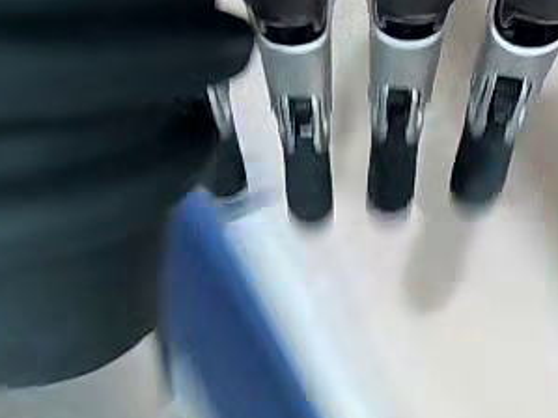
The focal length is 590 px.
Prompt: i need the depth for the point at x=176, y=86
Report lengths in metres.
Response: That's 0.065 m.

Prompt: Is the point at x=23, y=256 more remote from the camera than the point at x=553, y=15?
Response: no

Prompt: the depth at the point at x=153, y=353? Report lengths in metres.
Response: It's roughly 0.119 m from the lens.

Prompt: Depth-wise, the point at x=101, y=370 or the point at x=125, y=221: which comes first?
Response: Pretty sure it's the point at x=125, y=221.

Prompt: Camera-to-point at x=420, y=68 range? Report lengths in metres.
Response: I'd say 0.126 m.

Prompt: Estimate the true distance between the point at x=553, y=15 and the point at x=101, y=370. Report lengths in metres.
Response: That's roughly 0.104 m.

